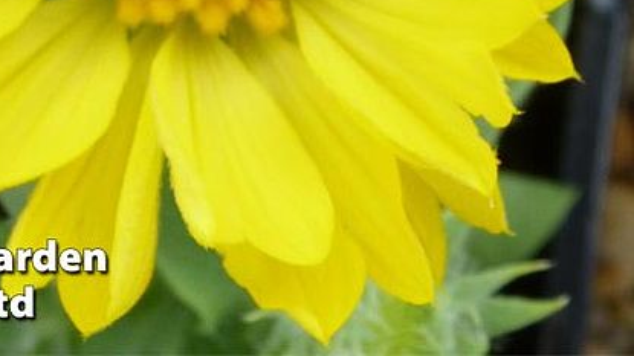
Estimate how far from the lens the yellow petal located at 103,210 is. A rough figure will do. The yellow petal located at 103,210 has a depth from the camera of 21 cm.
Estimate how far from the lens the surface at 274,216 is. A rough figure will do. The surface at 274,216 has a depth from the camera of 20 cm.
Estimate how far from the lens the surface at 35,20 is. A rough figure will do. The surface at 35,20 has a depth from the camera of 23 cm.
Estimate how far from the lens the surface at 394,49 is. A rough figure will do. The surface at 394,49 has a depth from the camera of 21 cm.
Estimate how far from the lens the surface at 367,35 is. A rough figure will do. The surface at 367,35 has a depth from the camera of 22 cm.
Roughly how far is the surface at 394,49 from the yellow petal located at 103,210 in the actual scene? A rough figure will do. The surface at 394,49 and the yellow petal located at 103,210 are 3 cm apart.
